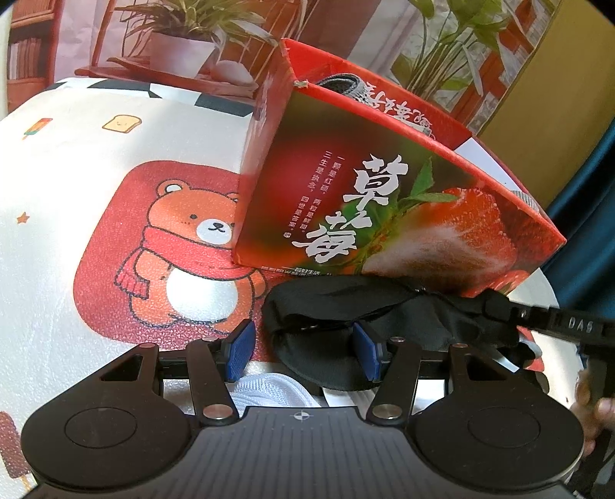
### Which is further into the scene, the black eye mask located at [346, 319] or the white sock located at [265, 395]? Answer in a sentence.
Comparing how far the black eye mask located at [346, 319] and the white sock located at [265, 395] are from the camera, the farther is the black eye mask.

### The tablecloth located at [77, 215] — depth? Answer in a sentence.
The tablecloth located at [77, 215] is at a depth of 164 millimeters.

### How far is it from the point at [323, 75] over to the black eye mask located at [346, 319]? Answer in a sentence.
distance from the point at [323, 75] to the black eye mask located at [346, 319] is roughly 281 millimeters

